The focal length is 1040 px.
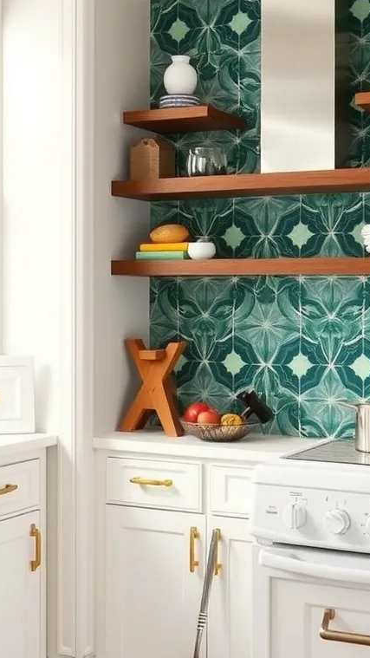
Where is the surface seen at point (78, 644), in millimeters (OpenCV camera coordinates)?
(-338, 1000, 3304)

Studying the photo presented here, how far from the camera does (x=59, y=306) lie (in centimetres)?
334

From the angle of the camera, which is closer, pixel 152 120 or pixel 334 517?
pixel 334 517

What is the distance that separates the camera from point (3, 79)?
344 centimetres

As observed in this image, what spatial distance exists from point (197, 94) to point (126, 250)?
23.9 inches

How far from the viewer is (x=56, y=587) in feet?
10.9

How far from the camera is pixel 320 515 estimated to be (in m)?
2.65

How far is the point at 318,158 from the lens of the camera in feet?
10.5

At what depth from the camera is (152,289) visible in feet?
12.2

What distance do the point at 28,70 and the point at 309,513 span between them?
1714 millimetres

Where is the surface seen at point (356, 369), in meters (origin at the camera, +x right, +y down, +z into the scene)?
(0.56, 0.13, 3.37)

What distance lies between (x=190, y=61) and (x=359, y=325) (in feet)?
3.59

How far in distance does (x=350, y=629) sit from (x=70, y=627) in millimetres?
1062

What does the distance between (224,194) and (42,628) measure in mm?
1524

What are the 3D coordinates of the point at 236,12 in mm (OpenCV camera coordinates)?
(175, -1081, 3557)

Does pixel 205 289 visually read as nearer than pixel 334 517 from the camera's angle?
No

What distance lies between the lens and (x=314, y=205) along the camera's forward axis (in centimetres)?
342

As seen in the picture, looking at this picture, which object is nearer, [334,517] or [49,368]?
[334,517]

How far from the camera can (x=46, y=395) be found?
3.36 m

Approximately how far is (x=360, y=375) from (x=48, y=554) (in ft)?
3.81

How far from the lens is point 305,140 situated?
10.6 feet
